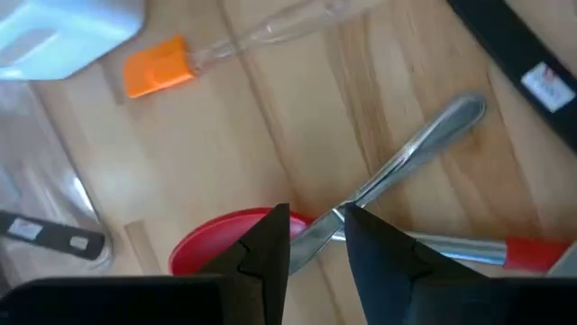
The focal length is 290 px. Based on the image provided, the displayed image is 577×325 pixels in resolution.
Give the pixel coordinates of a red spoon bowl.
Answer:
[216, 246]

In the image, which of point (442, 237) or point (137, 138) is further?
point (137, 138)

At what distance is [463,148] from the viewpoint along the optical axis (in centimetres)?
18.1

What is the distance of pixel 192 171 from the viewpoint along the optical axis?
9.27 inches

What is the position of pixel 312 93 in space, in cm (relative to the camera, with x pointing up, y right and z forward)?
(4.9, 1.5, 20.0)

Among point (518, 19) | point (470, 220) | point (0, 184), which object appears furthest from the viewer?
point (0, 184)

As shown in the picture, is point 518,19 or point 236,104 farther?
point 236,104

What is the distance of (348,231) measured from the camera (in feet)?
0.331

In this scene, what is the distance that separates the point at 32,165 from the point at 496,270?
0.398m

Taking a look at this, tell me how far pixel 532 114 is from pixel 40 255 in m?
0.439

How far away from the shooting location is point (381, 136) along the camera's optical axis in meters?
0.193

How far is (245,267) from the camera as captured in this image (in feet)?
0.201

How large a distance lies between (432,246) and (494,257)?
34 mm

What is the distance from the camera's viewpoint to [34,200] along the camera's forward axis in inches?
11.25

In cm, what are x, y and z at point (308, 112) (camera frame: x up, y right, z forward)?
(3.7, 1.2, 20.3)

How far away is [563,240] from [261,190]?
196 mm

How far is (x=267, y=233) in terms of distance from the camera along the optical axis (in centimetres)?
7.9

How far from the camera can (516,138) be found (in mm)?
173
